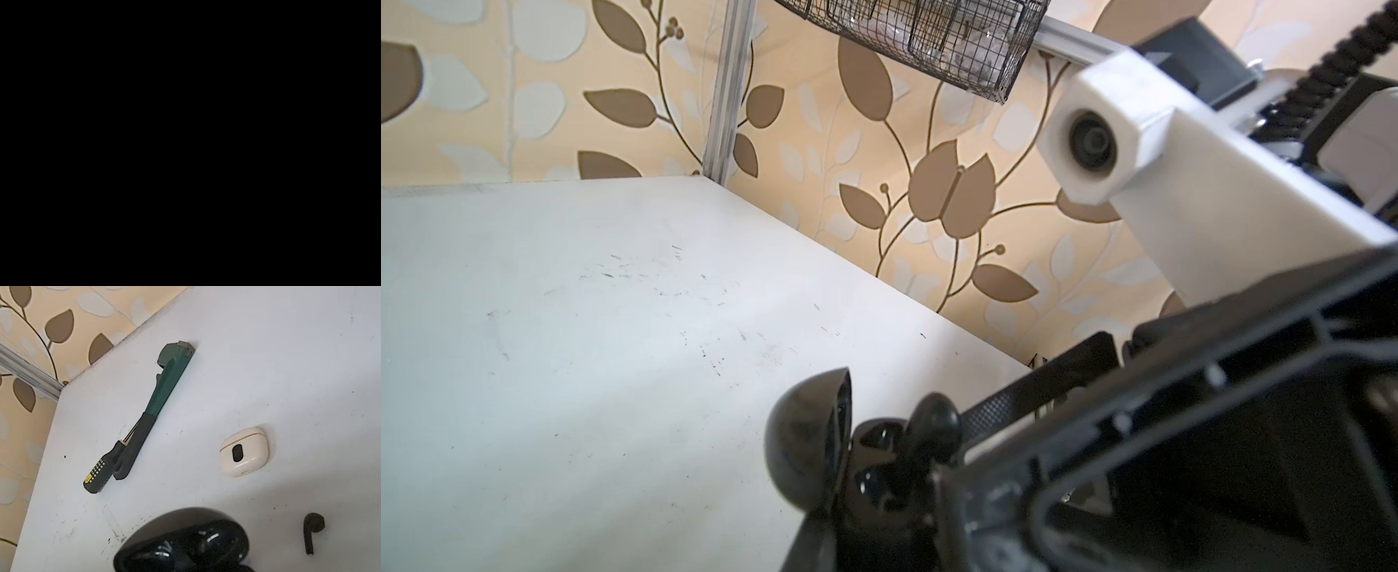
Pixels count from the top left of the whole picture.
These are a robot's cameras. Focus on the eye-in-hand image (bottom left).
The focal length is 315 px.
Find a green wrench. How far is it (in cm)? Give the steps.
Position in the image: (162, 388)
Edge pixels: (98, 492), (186, 341)
Apparent span = √((186 - 98)² + (492 - 341)²) = 175 px
Actual span ≈ 26.4 cm
Depth = focal length · actual span / apparent span = 315 · 26.4 / 175 = 47.5 cm
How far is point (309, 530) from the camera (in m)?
0.26
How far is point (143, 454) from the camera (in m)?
0.48
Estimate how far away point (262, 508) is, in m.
0.31
